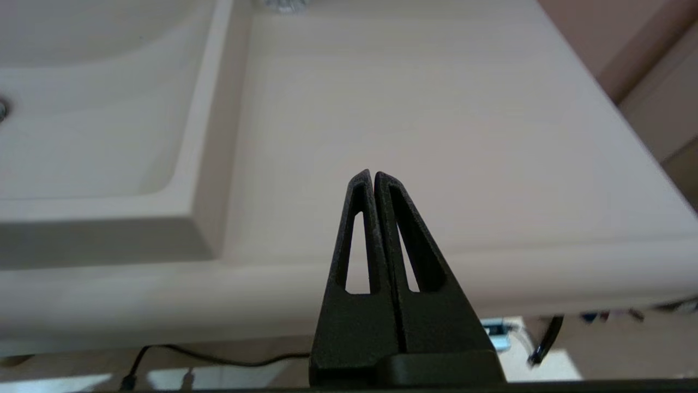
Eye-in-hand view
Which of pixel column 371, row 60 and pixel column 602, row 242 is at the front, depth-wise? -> Pixel column 602, row 242
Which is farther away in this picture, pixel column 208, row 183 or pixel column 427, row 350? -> Pixel column 208, row 183
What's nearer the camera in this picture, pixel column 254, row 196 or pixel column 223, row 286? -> Pixel column 223, row 286
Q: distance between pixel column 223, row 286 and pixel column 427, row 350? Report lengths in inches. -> 7in
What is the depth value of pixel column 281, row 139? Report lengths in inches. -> 12in
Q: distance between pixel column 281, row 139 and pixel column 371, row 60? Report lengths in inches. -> 6in
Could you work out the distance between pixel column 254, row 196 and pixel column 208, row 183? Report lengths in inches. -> 2in
